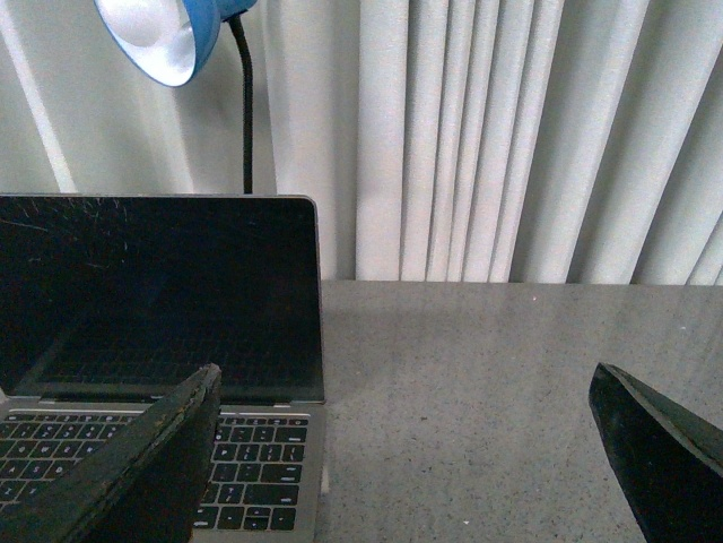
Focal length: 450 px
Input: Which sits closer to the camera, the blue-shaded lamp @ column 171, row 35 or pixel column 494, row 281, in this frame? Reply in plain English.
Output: Looking at the blue-shaded lamp @ column 171, row 35 and pixel column 494, row 281, what sits nearer the lens is the blue-shaded lamp @ column 171, row 35.
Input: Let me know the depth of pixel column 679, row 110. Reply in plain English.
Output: The estimated depth of pixel column 679, row 110 from the camera is 492 millimeters.
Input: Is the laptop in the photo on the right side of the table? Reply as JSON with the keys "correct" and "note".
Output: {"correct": false, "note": "The laptop is on the left side of the table, not the right."}
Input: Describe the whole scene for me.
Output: An open laptop sits on the left of a speckled grey tabletop, with part of a blue lamp above it. Pale curtains hang behind the table. Two dark gripper fingers reach in from the lower part of the view, and the right side of the table is clear apart from the gripper.
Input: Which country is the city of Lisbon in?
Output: Lisbon is in Portugal.
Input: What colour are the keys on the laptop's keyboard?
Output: Black
